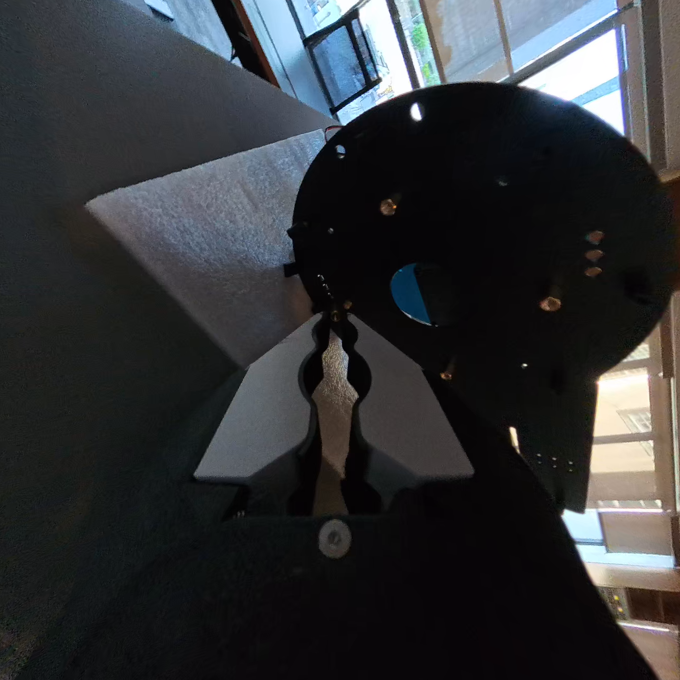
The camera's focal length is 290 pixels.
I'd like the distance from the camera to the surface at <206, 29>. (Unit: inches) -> Approx. 80.2 in.
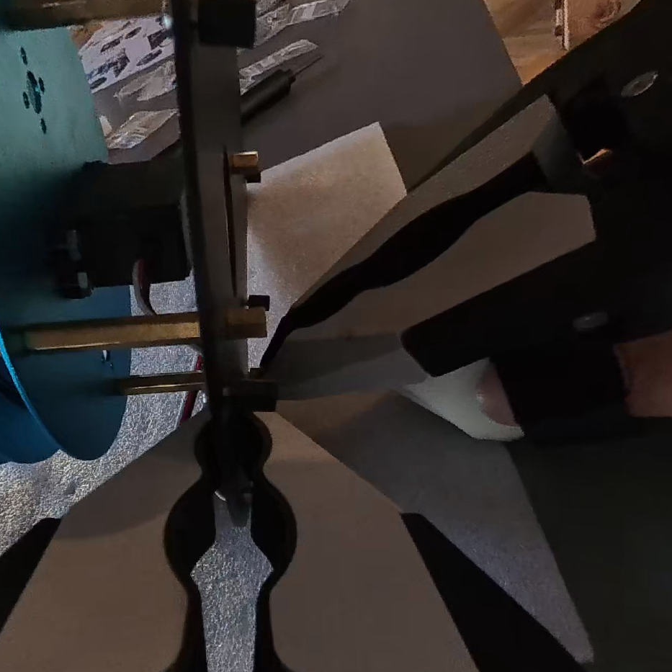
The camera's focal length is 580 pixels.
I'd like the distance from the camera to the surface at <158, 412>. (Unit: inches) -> Approx. 9.1 in.
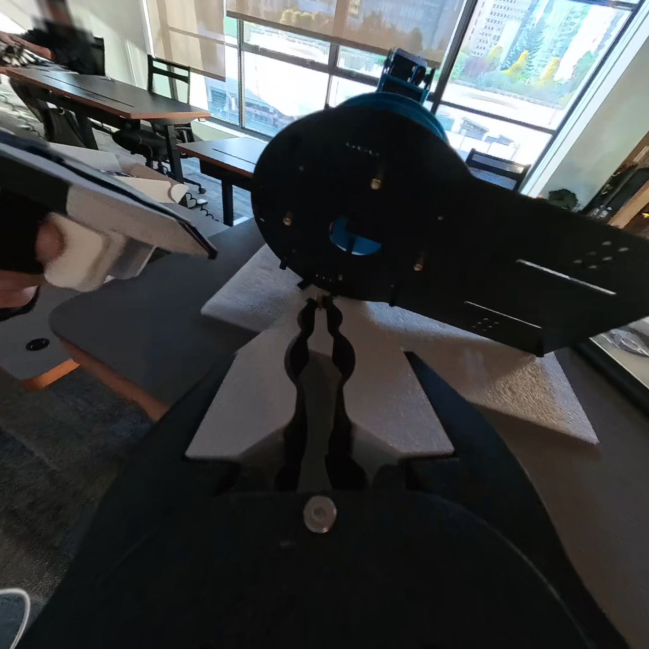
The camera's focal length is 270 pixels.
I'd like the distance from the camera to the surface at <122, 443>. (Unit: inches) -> Approx. 42.2 in.
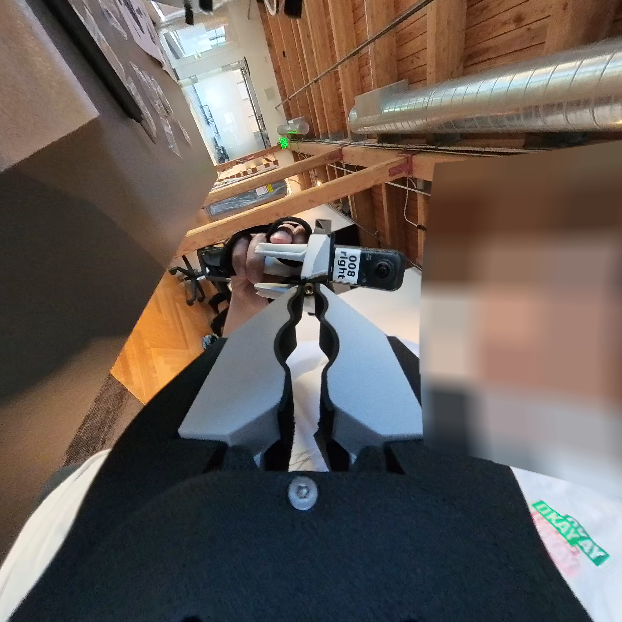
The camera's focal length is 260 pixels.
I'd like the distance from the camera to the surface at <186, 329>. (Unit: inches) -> Approx. 109.7 in.
